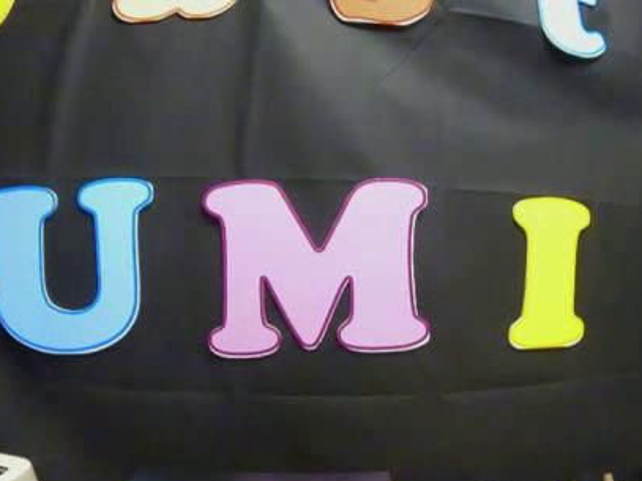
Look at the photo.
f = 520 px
Question: What's the depth to point (611,461) (cm)?
Answer: 85.2

Question: I'd like the distance from the camera to point (18,450). I need it in cm.
Answer: 71.6

Question: Does point (114,355) or point (590,133) sit farther from the camera?
Answer: point (590,133)

Question: So how far away from us is point (131,447) in this picture (cm)?
Answer: 74.6

Question: Along the viewing direction, how far away is point (29,85) (cm)?
Answer: 76.0

Question: Not the pixel distance, the real one: how far is point (18,450) from point (611,461) (cm)?
Answer: 115.1

Question: Measure how far point (590,133) and point (459,100) are from each other. I need it in cm.
Answer: 28.4

Question: distance from point (131,447) to point (29,85) (cm)?
Answer: 71.0

